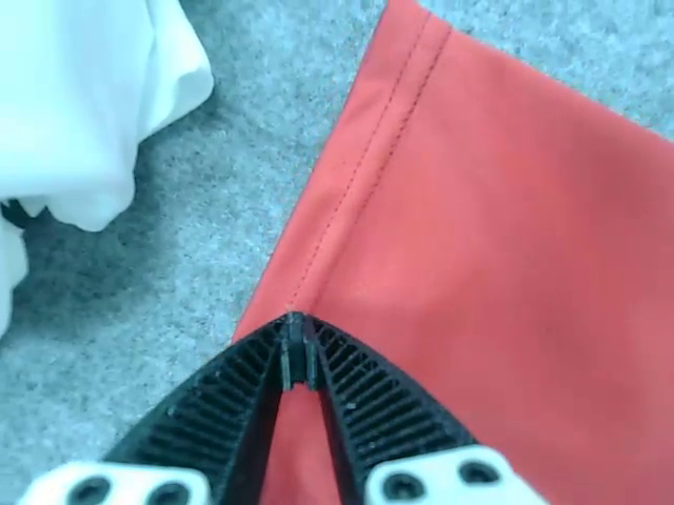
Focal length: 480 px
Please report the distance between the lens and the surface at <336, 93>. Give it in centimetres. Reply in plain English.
Around 13.9 centimetres.
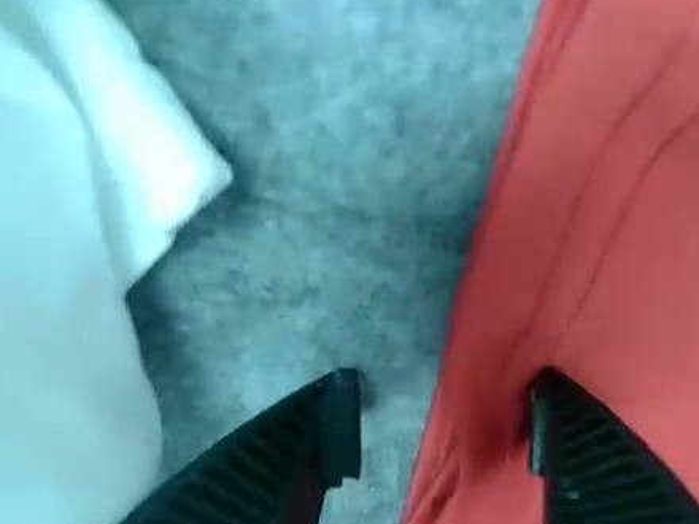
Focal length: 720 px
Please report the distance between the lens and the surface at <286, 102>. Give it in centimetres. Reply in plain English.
Around 9.6 centimetres.
